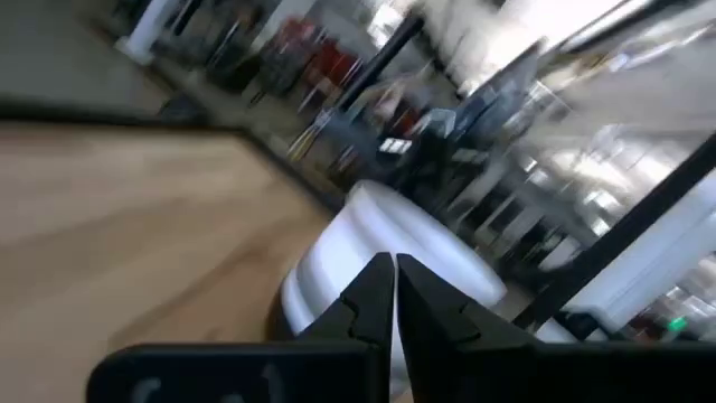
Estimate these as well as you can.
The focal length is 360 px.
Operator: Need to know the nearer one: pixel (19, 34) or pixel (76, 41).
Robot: pixel (19, 34)
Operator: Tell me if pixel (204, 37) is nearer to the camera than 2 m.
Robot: No.
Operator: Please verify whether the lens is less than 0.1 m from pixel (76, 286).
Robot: No.
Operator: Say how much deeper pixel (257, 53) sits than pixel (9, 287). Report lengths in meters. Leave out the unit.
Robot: 3.31
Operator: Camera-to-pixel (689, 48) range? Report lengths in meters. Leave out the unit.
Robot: 2.93
